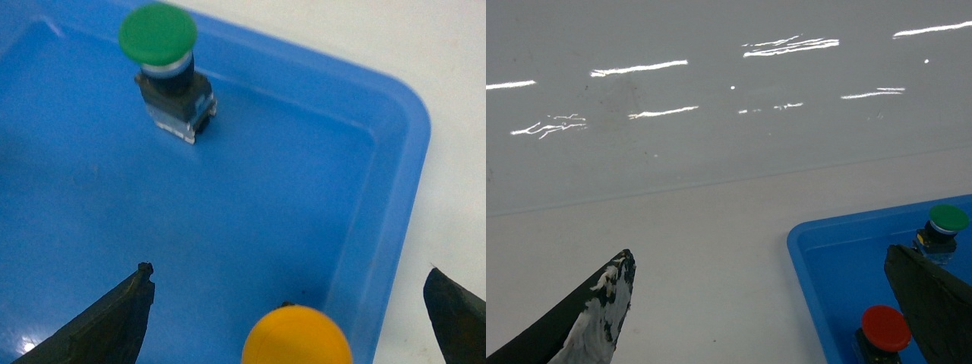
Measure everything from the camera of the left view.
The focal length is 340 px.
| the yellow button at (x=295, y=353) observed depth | 4.6 inches |
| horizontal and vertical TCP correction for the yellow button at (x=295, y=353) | right by 0.1 inches, down by 1.2 inches |
